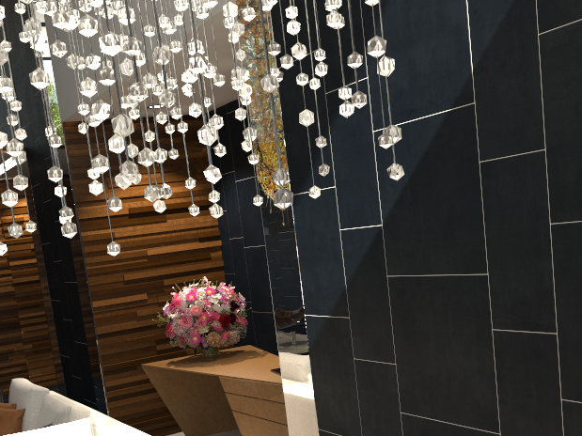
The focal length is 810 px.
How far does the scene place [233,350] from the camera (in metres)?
6.86

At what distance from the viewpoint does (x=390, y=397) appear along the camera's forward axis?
3294 mm

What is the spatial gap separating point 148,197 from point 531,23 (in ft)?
4.11

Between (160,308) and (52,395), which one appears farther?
(160,308)

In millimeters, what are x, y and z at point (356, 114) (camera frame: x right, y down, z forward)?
(255, -395, 3340)

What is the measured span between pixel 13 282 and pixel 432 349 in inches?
342

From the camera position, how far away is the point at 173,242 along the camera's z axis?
7.25m

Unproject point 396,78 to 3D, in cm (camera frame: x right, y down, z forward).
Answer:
(38, -49, 312)

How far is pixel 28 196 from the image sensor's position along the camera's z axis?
8.18m

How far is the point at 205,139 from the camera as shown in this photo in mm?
2010

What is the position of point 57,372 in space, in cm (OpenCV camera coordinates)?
(-242, 158, 818)

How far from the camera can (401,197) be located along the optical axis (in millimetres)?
3143

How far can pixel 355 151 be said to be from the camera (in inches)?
133

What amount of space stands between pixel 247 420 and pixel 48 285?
3361 millimetres

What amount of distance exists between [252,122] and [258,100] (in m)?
0.12

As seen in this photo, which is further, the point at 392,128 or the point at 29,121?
the point at 29,121

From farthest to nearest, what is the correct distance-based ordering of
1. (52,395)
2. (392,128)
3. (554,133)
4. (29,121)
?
(29,121)
(52,395)
(554,133)
(392,128)

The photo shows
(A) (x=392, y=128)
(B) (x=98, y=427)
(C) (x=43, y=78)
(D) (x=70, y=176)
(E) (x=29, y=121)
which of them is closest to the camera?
(C) (x=43, y=78)

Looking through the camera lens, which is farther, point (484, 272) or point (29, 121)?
point (29, 121)

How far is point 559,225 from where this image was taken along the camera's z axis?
251 centimetres

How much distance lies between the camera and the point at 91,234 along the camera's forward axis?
22.6 ft

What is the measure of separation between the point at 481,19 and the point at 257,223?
13.9 feet

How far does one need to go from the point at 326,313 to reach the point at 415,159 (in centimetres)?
91
